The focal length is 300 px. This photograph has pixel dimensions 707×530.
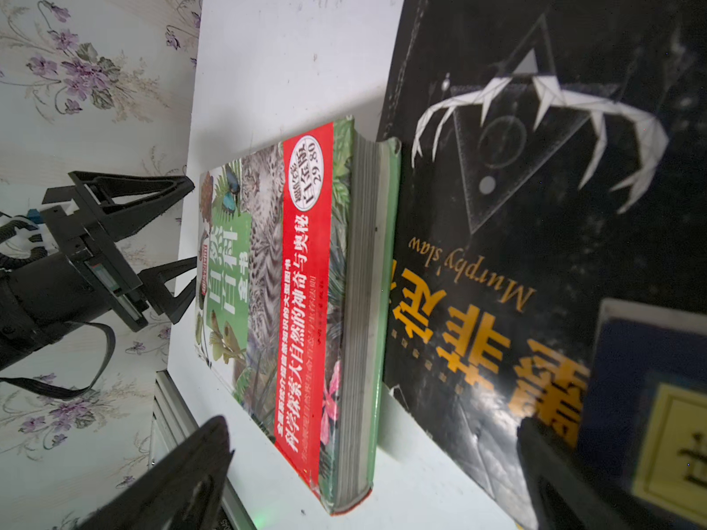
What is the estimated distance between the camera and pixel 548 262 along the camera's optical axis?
0.097 metres

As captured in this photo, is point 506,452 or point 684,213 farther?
point 506,452

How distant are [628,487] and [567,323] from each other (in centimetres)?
4.1

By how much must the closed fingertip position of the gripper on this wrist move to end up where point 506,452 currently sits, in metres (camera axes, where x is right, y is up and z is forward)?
(0.050, -0.013, 0.010)

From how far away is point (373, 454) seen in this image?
162mm

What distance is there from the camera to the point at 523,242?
0.103 m

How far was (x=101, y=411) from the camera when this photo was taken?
506mm

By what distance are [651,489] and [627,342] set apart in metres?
0.034

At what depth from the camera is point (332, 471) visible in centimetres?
14.7

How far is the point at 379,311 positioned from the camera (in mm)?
152

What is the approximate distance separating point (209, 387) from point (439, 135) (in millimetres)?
383

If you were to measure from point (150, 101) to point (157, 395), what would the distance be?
0.445 m

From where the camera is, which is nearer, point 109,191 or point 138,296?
point 109,191

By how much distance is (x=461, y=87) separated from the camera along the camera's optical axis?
0.120m

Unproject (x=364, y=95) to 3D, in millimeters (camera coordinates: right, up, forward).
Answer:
(8, 107, 201)

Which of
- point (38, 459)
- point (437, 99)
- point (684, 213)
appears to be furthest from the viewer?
point (38, 459)

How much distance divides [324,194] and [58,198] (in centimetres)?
24.0

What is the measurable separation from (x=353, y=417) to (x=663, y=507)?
0.374ft

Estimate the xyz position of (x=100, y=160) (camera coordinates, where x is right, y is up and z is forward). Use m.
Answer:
(-0.348, 0.135, 0.427)

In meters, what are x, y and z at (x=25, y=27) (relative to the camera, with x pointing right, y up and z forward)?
(-0.373, 0.254, 0.358)

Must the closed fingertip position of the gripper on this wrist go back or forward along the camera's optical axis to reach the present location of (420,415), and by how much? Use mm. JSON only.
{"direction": "forward", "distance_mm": 40}

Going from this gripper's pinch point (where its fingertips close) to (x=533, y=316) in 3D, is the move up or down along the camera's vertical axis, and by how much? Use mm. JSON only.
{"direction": "up", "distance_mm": 34}

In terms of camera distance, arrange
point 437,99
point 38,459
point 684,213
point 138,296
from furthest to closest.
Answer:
1. point 38,459
2. point 138,296
3. point 437,99
4. point 684,213

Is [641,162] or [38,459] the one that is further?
[38,459]

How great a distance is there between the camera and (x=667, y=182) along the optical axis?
0.250 feet

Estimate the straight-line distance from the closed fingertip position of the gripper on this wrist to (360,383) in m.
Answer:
0.058

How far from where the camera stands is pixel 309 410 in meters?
0.163
